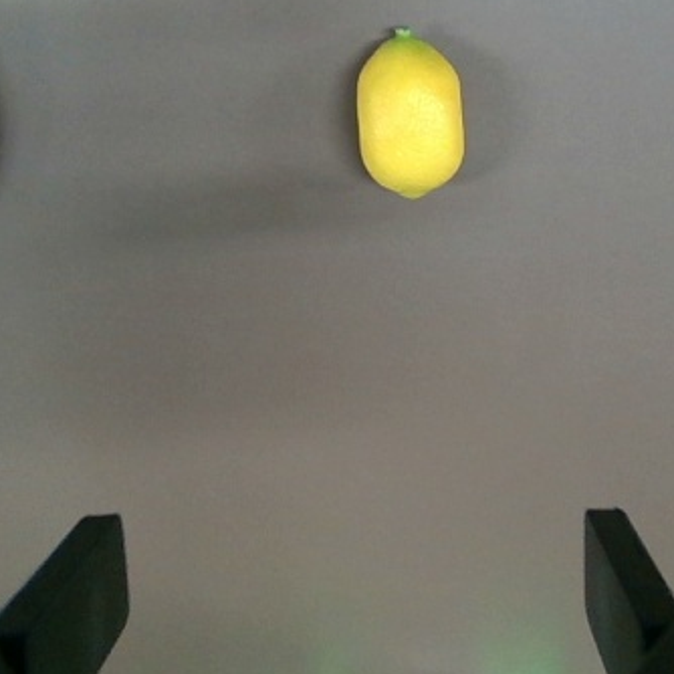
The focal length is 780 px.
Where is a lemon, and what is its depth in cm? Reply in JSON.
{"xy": [410, 91], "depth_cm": 40.3}
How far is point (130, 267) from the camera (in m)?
0.501
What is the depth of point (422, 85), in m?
0.404
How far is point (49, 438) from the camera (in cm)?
55.2
